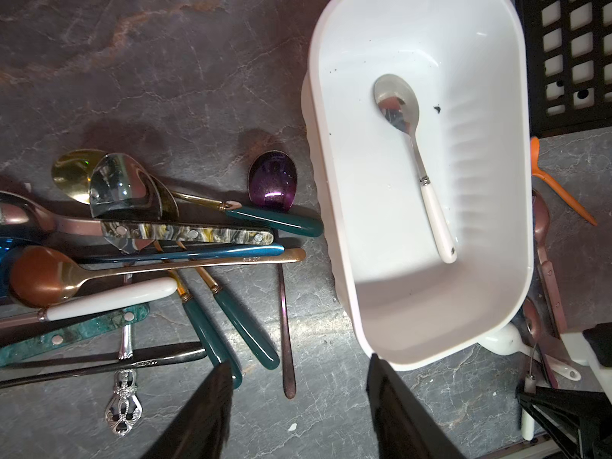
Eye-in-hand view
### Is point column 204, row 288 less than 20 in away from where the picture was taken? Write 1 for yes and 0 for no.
1

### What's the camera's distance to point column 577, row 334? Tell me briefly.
The depth is 10.1 in.

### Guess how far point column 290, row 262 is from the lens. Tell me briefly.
Close to 8.9 in.

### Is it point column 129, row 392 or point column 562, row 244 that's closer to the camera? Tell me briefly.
Point column 129, row 392 is in front.

